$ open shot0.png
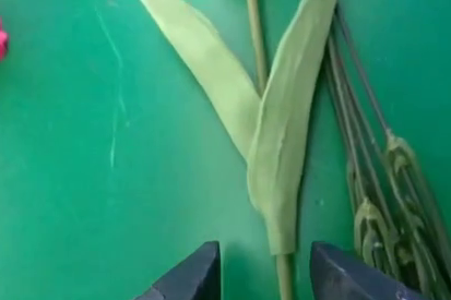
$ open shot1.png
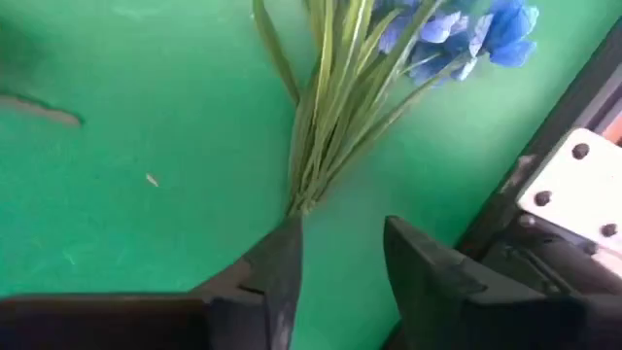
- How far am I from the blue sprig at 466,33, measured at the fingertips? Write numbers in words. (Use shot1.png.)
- eleven centimetres
